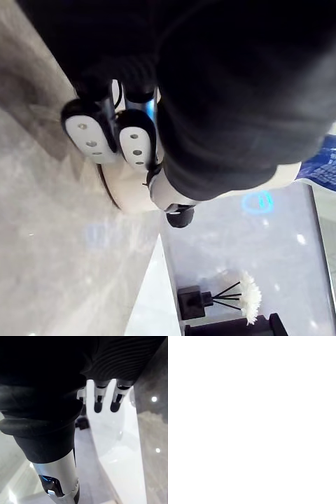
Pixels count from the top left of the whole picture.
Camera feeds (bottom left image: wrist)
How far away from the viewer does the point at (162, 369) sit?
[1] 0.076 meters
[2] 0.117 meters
1
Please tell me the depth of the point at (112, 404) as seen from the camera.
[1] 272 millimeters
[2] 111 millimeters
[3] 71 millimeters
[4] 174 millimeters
4
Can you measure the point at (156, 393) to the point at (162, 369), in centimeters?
1.8 centimeters
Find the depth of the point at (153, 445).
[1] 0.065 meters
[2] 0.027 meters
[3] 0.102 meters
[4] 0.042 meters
3
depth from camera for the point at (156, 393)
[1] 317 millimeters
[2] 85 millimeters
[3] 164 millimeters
2
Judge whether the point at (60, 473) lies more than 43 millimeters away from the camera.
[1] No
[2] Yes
2
